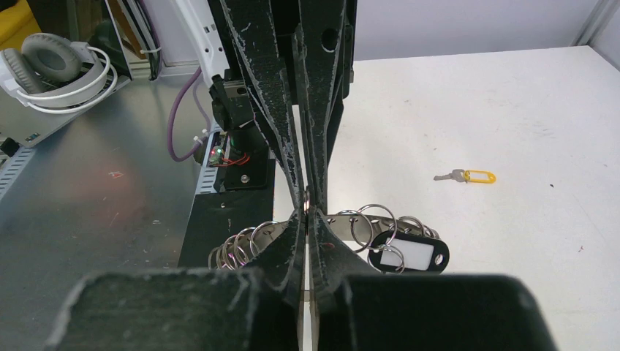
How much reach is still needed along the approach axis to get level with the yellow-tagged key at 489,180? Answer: Approximately 8.8 inches.
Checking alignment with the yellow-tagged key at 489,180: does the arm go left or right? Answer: Right.
